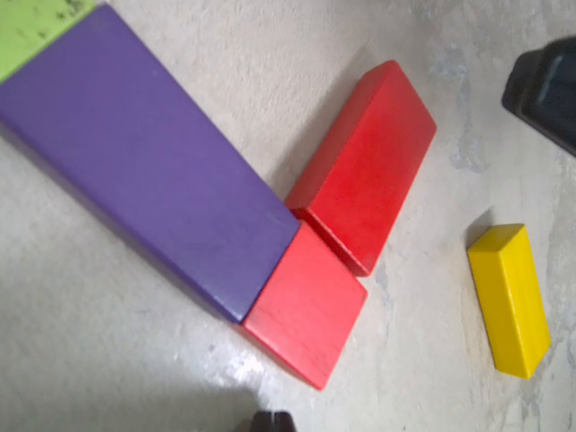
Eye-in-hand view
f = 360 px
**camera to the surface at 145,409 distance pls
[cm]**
Depth: 7.7 centimetres.

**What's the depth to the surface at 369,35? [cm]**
The camera is 13.2 centimetres from the surface at 369,35.

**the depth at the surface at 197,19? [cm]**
Maybe 9.2 centimetres.

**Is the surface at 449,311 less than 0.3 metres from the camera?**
Yes.

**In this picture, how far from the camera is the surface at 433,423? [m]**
It's about 0.139 metres away.

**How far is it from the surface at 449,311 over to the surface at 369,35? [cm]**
It comes to 10.7 centimetres.

